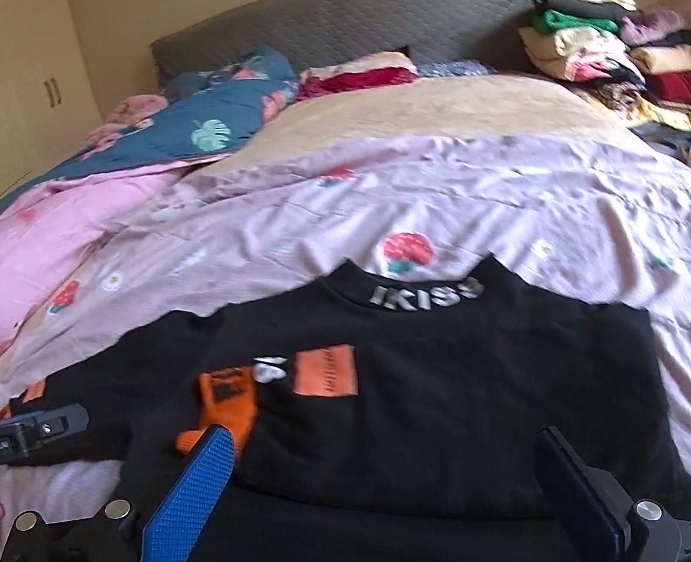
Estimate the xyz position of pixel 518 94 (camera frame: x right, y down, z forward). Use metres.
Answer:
(0.555, -0.648, 1.059)

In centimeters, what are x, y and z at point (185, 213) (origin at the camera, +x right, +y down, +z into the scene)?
(-28.2, -12.3, 61.4)

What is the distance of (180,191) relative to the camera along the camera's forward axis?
0.71 m

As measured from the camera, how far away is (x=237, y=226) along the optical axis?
529 millimetres

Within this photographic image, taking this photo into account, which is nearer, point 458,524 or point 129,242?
point 458,524

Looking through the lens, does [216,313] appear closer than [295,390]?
No

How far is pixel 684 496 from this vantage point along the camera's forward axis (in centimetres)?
12.2

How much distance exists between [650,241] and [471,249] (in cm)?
23.3

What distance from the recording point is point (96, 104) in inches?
86.37

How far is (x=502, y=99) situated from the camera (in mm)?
1016

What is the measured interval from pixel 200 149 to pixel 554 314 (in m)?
0.97

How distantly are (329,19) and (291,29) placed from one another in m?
0.21

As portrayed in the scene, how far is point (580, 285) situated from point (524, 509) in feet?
0.75

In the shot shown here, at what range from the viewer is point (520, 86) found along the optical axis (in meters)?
1.18

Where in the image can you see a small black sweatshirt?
[447,390]

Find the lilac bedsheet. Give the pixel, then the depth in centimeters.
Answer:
(539,219), 41.0 centimeters

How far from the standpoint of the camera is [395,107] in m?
1.08

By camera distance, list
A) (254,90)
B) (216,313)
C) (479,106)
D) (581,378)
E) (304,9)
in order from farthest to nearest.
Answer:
(304,9) > (254,90) > (479,106) > (216,313) > (581,378)

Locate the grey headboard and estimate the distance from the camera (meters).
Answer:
(356, 29), 1.652 meters

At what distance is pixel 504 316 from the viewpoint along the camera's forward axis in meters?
0.28
